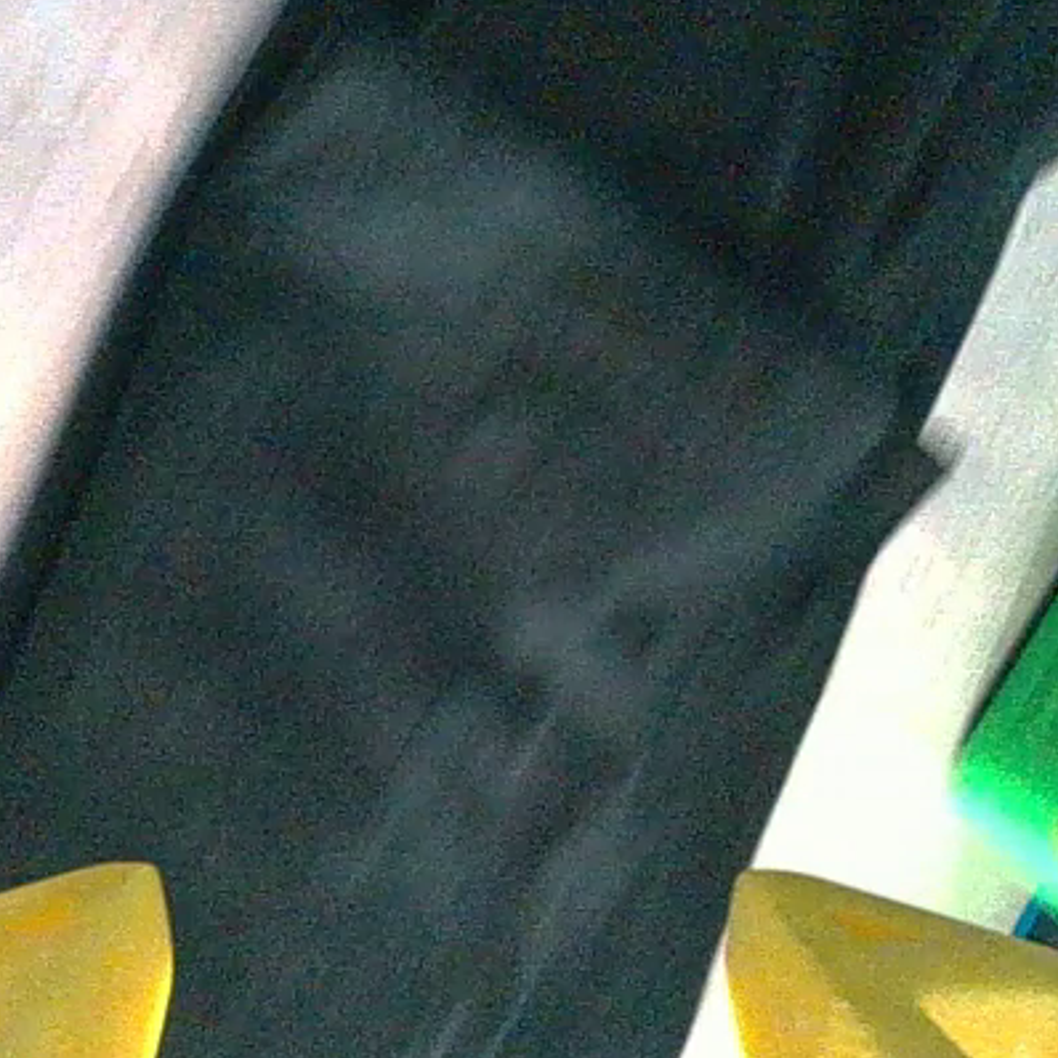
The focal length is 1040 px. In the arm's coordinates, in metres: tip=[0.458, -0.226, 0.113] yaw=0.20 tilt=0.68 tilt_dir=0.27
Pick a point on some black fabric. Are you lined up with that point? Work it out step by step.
Black fabric: at (421, 610)
Going straight down, the gripper lands at: (64, 564)
Gap right in the image ≈ 0.061 m
Gap up in the image ≈ -0.023 m
Image right, in the arm's axes = (cos(yaw), sin(yaw)) = (cos(0.20), sin(0.20)) = (0.980, 0.199)
Image up, in the arm's axes = (-sin(yaw), cos(yaw)) = (-0.199, 0.980)
Move = gap right * image right + gap up * image up = 0.061 * (0.980, 0.199) + (-0.023) * (-0.199, 0.980) = (0.064, -0.010) m
New position = tip + move = (0.458, -0.226) + (0.064, -0.010) = (0.522, -0.236) m
Distance to move = sqrt(0.064^2 + (-0.010)^2) = 0.065 m
Lined up (within 0.02 m)? 0.065 >= 0.02, so no
